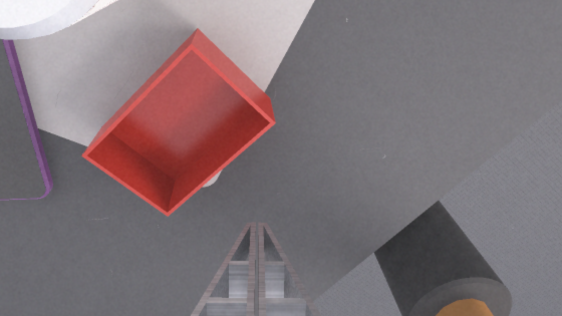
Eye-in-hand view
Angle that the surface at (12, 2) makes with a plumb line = 90 degrees
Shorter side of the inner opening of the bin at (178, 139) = 0.058 m
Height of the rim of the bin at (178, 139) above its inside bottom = 0.034 m
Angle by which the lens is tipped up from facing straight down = 32 degrees
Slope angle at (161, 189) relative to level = 90 degrees
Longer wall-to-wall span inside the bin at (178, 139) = 0.087 m
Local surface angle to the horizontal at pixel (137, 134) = 0 degrees
